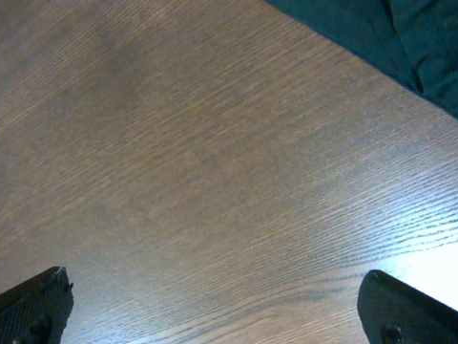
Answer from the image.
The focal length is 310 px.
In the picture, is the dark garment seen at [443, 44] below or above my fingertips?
Above

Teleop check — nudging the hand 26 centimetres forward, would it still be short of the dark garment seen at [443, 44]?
No

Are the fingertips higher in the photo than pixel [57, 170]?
No

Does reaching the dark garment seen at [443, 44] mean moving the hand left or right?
right

